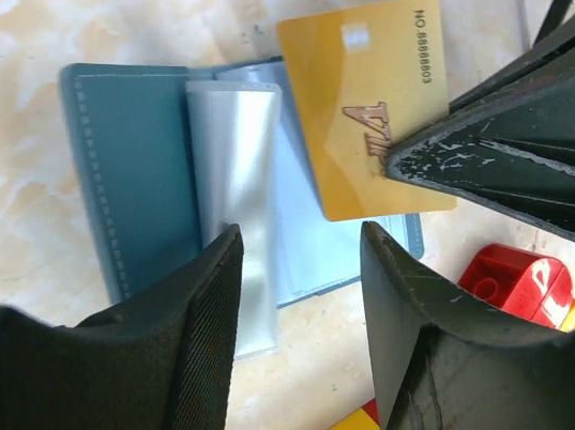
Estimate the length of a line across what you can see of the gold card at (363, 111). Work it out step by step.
Actual size: about 5.4 cm
Edge pixels: (301, 120), (449, 99)
Size in pixels = sqrt((449 - 301)^2 + (120 - 99)^2) = 149 px
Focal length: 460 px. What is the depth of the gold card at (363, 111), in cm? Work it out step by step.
Depth = focal length * actual size / size in pixels = 460 * 5.4 / 149 = 16.7 cm
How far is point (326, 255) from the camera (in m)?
0.197
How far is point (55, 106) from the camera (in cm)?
16.3
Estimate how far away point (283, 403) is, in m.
0.204
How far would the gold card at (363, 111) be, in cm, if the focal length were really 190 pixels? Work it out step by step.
Depth = focal length * actual size / size in pixels = 190 * 5.4 / 149 = 6.9 cm
